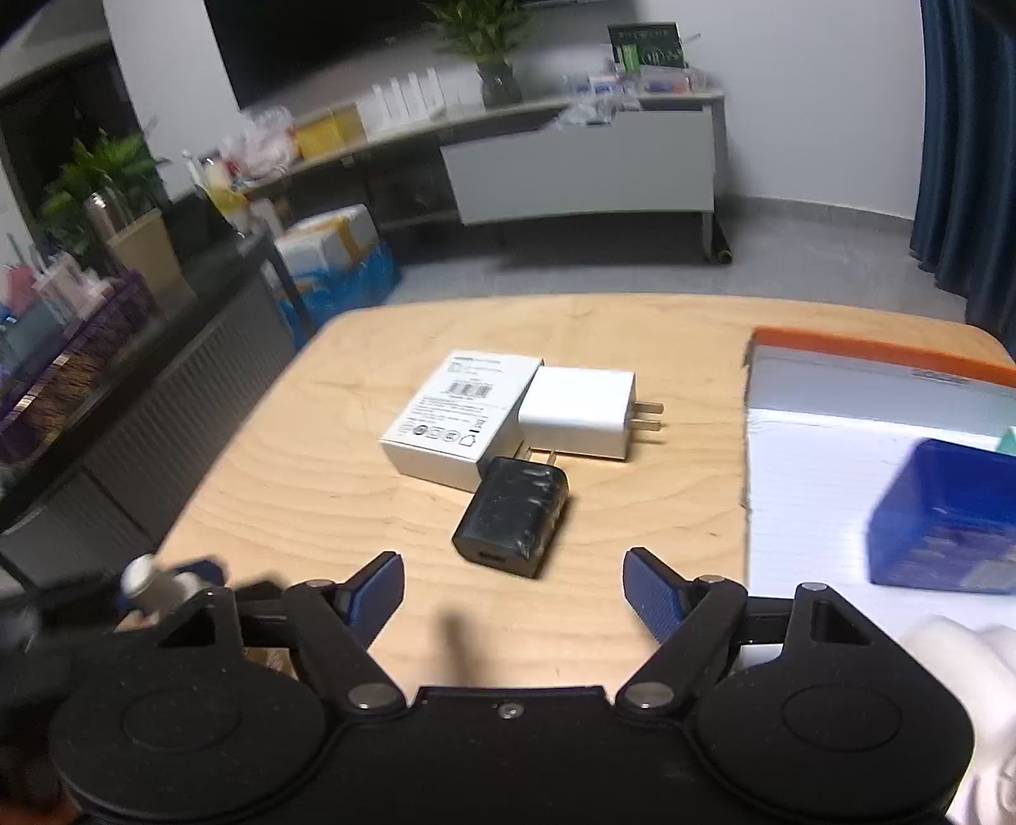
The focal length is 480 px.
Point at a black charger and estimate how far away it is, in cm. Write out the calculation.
Position in the image: (514, 523)
Endpoints: (490, 567), (534, 462)
Size in the image = sqrt((534 - 490)^2 + (567 - 462)^2) = 114 px
Real size: about 4.7 cm
Depth = focal length * real size / size in the image = 480 * 4.7 / 114 = 19.8 cm
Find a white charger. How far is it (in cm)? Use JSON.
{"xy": [580, 412], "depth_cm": 21.2}
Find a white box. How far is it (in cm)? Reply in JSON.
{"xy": [457, 415], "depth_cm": 22.8}
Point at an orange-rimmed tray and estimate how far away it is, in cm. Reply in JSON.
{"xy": [889, 355], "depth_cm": 16.9}
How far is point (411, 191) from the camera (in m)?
1.18
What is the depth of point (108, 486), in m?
0.39
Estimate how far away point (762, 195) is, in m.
1.19
